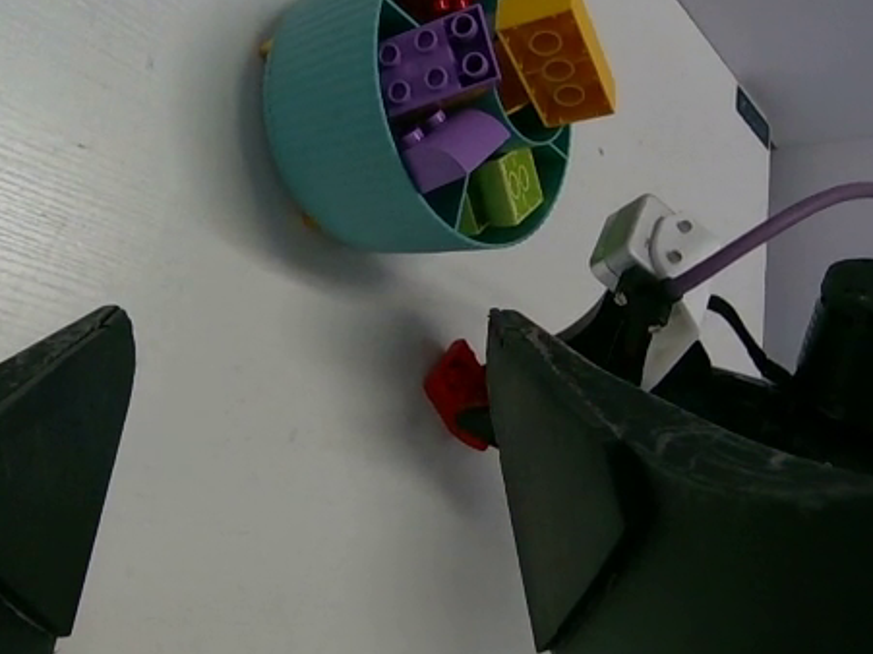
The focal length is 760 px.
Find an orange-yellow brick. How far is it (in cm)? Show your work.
Location: (544, 28)
Endpoints: (518, 69), (598, 39)
Apparent size = √((598 - 518)² + (69 - 39)²) = 85 px
Real size ≈ 3.3 cm
Depth = focal length · real size / apparent size = 760 · 3.3 / 85 = 29.5 cm
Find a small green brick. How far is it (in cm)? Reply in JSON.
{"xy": [506, 184], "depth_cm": 34.6}
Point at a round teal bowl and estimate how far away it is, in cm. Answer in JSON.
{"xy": [337, 159], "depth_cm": 32.9}
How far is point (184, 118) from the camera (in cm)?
34.9
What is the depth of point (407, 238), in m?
0.346
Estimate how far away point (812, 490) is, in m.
0.057
